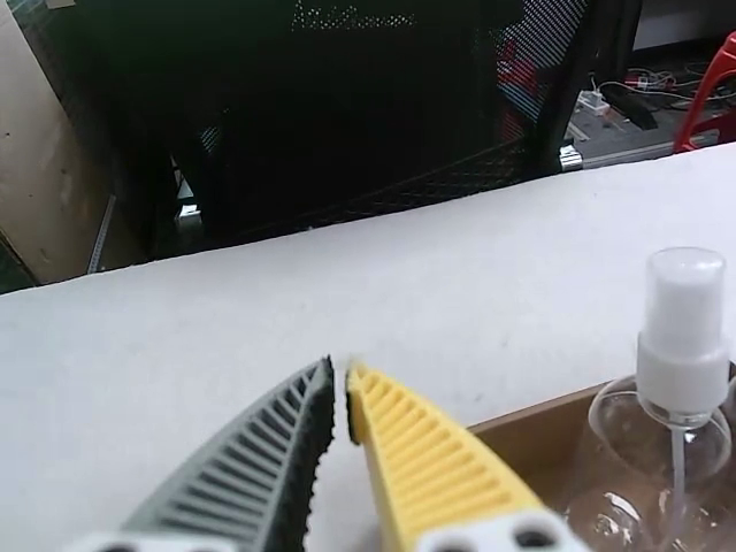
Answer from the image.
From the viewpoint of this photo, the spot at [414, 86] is 57 cm away.
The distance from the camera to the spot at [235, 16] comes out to 47 cm.
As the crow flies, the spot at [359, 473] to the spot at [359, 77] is 42 cm.
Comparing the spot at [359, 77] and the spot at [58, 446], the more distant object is the spot at [359, 77].
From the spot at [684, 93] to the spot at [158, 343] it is 239 cm.
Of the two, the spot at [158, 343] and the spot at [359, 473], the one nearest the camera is the spot at [359, 473].
